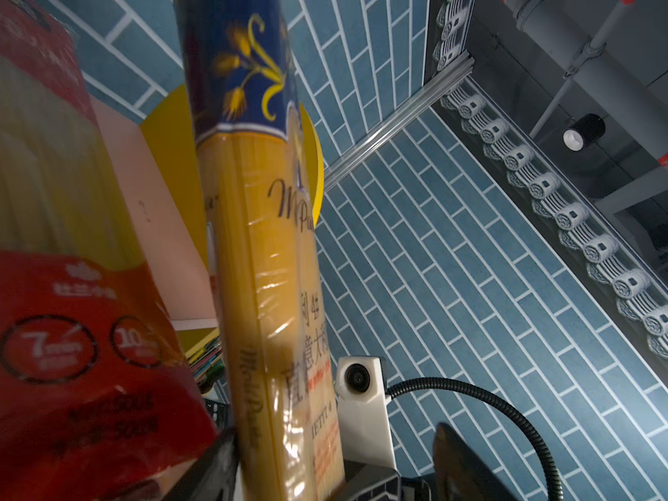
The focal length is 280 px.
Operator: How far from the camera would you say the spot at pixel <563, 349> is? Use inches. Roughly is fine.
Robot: roughly 22 inches
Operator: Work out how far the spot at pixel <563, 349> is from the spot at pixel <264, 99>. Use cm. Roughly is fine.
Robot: roughly 72 centimeters
